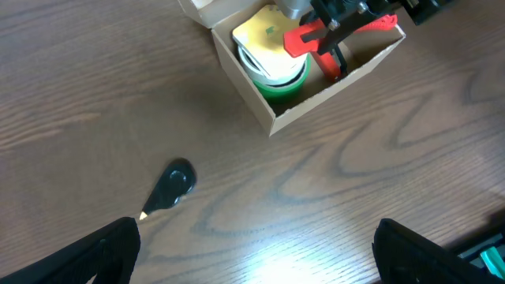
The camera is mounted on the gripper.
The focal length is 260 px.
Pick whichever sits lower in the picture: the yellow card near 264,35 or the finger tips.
The finger tips are lower in the picture.

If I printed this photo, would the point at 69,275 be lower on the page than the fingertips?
Yes.

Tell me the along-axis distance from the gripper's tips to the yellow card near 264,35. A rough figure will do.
26 centimetres more.

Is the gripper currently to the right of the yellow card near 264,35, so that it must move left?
No

